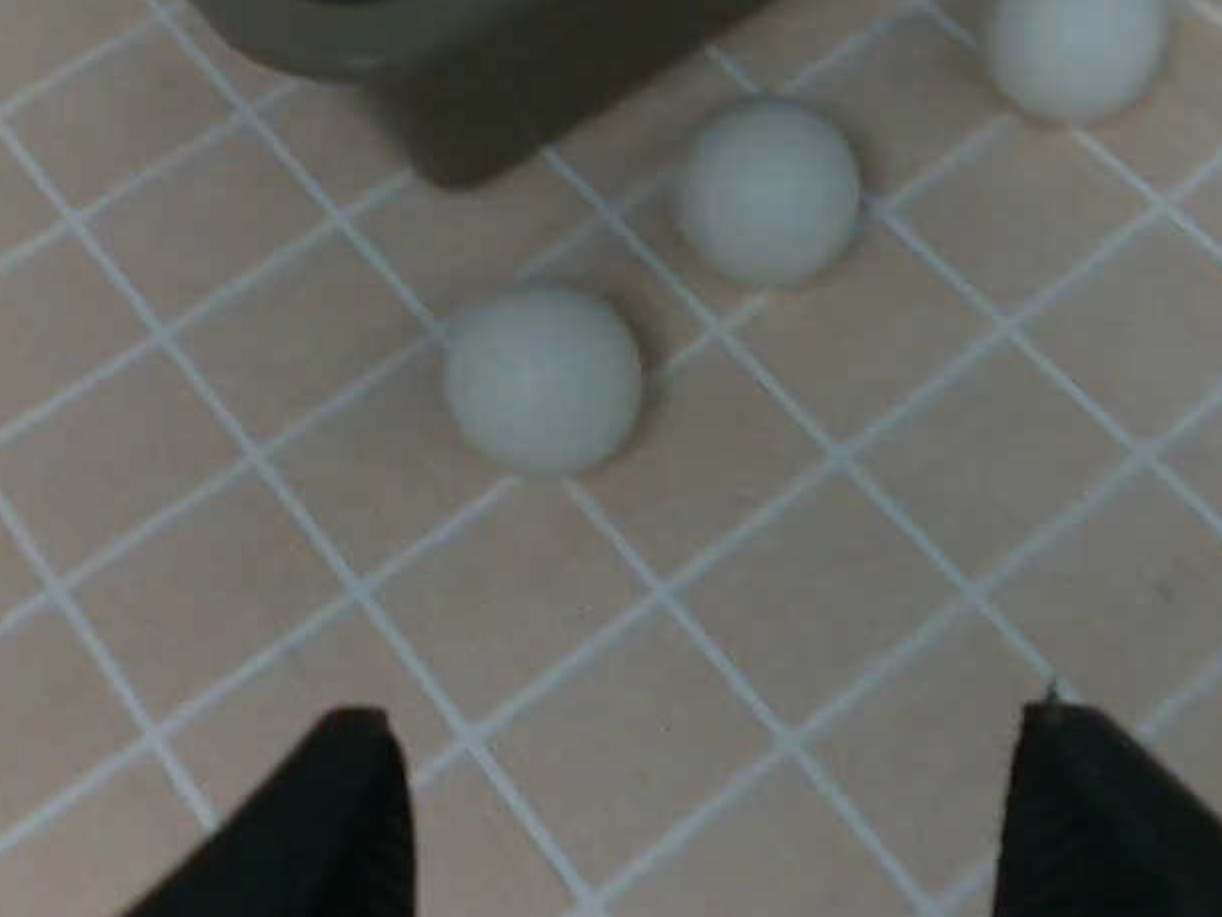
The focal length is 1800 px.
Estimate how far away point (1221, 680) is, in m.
0.348
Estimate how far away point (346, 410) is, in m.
0.391
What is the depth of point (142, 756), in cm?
35.5
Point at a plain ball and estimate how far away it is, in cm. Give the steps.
Pixel: (538, 346)
Opposite edges: (446, 379), (641, 379)
Span in the image = 641 - 446 = 195 px
True span ≈ 4.0 cm
Depth = focal length · true span / span in the image = 1800 · 4.0 / 195 = 36.9 cm
